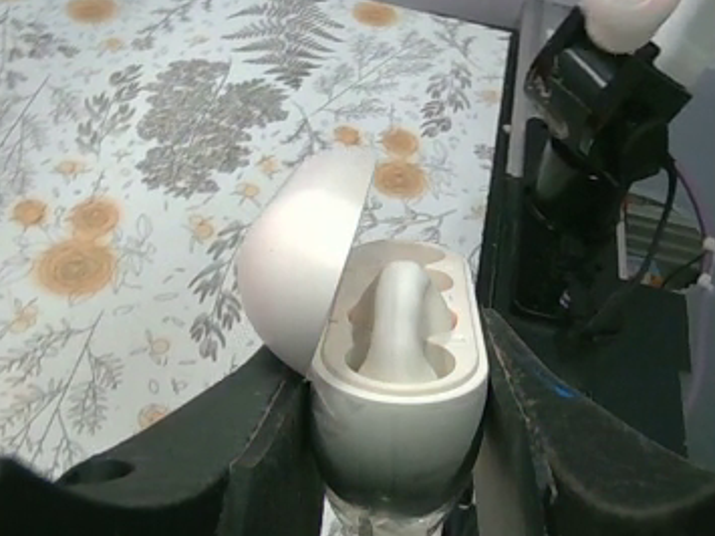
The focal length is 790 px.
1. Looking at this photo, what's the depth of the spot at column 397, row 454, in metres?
around 0.100 metres
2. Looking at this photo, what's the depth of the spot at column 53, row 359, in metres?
around 0.432 metres
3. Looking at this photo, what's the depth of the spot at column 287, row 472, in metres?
around 0.075 metres
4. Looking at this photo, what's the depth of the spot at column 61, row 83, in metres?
around 0.584 metres
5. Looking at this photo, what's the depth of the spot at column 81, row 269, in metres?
around 0.473 metres
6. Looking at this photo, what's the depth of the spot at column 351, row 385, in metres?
around 0.102 metres
